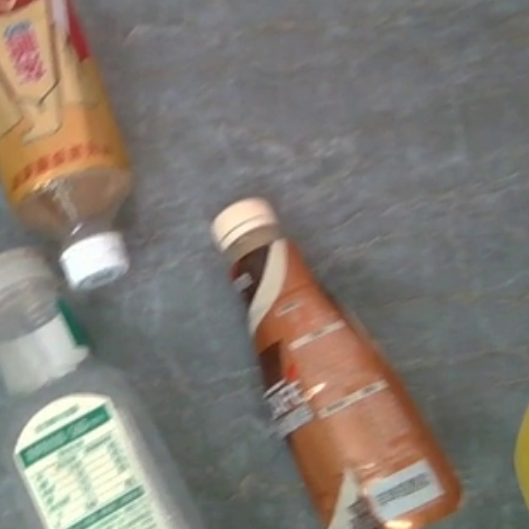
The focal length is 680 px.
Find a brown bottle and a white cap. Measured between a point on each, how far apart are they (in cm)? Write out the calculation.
Brown bottle: at (374, 469), depth ~ 26.6 cm
White cap: at (94, 261), depth ~ 31.9 cm
Gap in the image plane ~ 14.0 cm
Depth gap = 31.9 - 26.6 = 5.3 cm
Total distance = sqrt(gap in the image plane**2 + depth gap**2) = sqrt(14.0**2 + 5.3**2) = 15.0 cm
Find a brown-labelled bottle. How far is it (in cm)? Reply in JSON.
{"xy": [18, 37], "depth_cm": 34.9}
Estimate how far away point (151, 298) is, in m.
0.357
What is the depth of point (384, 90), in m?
0.402
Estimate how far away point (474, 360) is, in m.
0.342
